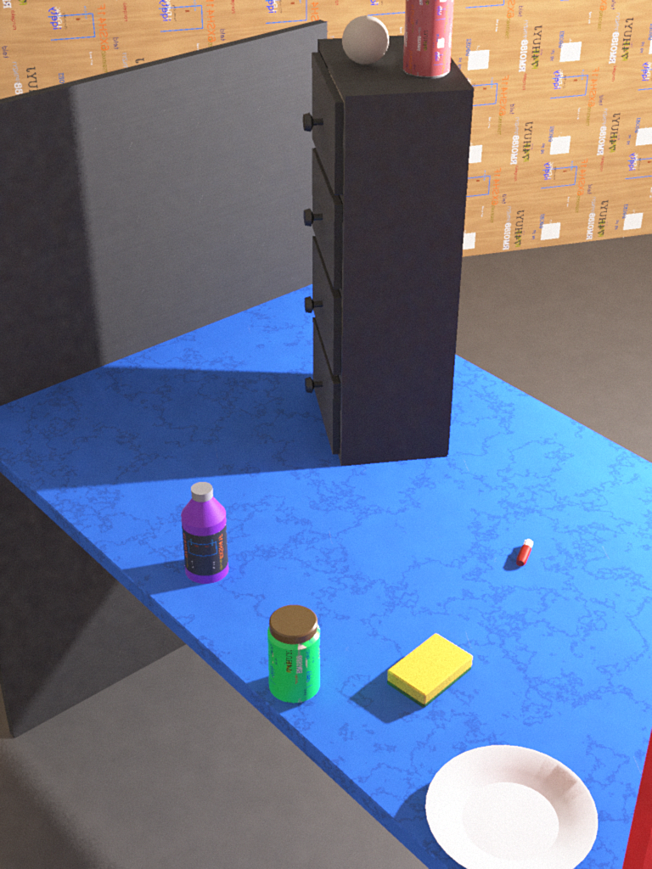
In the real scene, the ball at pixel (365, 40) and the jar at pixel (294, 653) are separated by 0.9 metres, point to point.
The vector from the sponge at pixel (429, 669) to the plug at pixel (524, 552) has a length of 0.3 metres.
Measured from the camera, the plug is 1.9 metres away.
